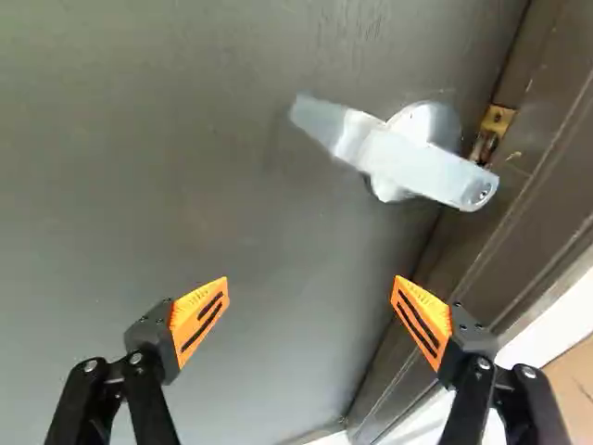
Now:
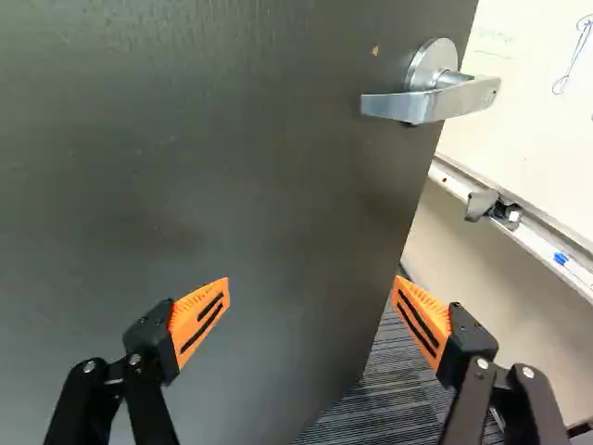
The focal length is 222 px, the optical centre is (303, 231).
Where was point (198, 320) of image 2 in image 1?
on the gripper
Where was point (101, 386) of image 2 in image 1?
on the gripper
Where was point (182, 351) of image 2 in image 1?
on the gripper
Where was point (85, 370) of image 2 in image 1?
on the gripper
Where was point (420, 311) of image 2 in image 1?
on the gripper
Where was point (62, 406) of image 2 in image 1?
on the gripper
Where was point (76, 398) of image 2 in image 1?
on the gripper
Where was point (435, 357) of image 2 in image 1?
on the gripper
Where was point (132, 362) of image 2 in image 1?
on the gripper
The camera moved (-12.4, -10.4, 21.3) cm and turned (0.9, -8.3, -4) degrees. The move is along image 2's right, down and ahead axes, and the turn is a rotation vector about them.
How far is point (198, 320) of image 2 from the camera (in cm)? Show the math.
Same point in image 1: it moves with the camera, so can't triangulate
Depth ≈ 14.5 cm
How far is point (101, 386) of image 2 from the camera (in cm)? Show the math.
Same point in image 1: it moves with the camera, so can't triangulate
Depth ≈ 9.7 cm
